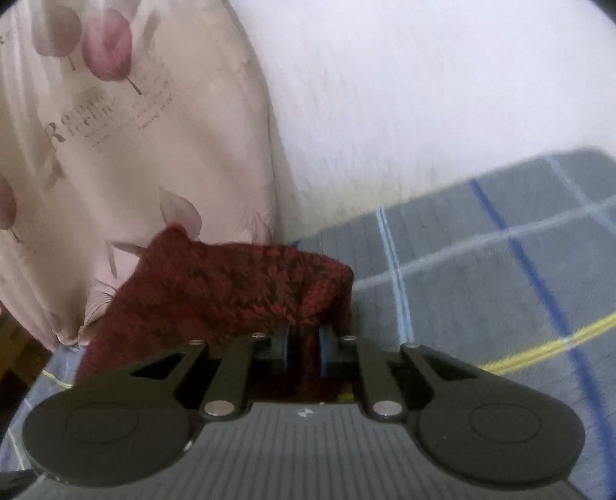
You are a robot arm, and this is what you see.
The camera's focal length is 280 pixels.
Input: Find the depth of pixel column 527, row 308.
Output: about 13.8 centimetres
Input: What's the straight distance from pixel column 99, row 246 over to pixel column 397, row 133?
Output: about 55.3 centimetres
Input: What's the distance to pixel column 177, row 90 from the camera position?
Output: about 25.8 centimetres
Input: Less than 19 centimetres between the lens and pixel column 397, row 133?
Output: no
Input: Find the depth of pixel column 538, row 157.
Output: about 22.1 centimetres
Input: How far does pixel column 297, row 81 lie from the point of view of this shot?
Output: about 25.3 centimetres
